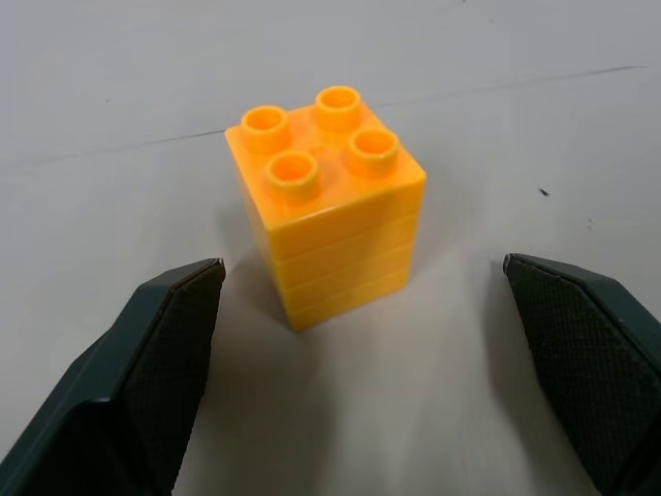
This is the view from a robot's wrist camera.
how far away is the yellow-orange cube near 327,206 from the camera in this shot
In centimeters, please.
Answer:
I'd say 7.8 centimeters.
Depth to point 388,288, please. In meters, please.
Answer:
That's 0.108 meters.
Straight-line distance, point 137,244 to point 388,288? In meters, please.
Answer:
Roughly 0.075 meters.
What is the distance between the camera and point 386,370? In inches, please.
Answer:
That's 3.8 inches.
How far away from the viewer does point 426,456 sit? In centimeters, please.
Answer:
It's about 8.5 centimeters away.
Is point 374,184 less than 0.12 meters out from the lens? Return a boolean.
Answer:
true
